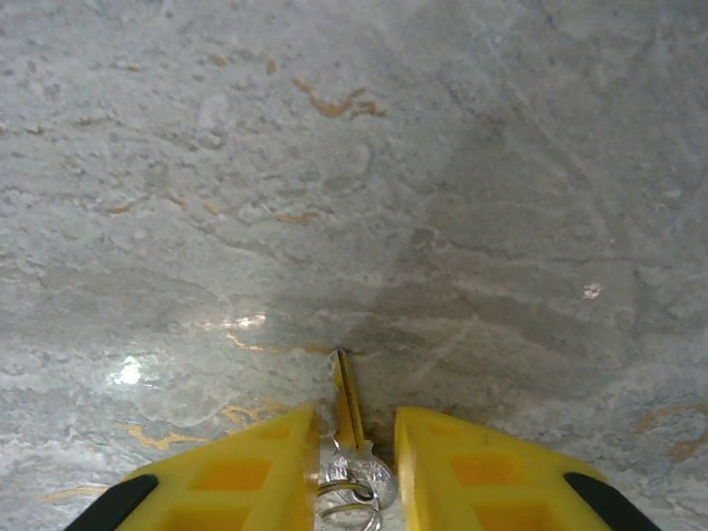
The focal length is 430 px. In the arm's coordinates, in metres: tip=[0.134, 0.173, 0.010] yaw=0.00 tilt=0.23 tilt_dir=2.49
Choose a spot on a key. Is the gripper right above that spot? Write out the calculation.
Key: at (347, 388)
Spot straight below the gripper: (360, 429)
Offset right in the image ≈ -0.002 m
Offset up in the image ≈ 0.010 m
Image right, in the arm's axes = (cos(yaw), sin(yaw)) = (cos(0.00), sin(0.00)) = (1.000, 0.000)
Image up, in the arm's axes = (-sin(yaw), cos(yaw)) = (0.000, 1.000)
Move = offset right × image right + offset up × image up = -0.002 × (1.000, 0.000) + 0.010 × (0.000, 1.000) = (-0.002, 0.010) m
Target = tip + move = (0.134, 0.173) + (-0.002, 0.010) = (0.132, 0.183) m
Length of the move = √((-0.002)² + 0.010²) = 0.010 m
Lined up (within 0.02 m)? 0.010 < 0.02, so yes
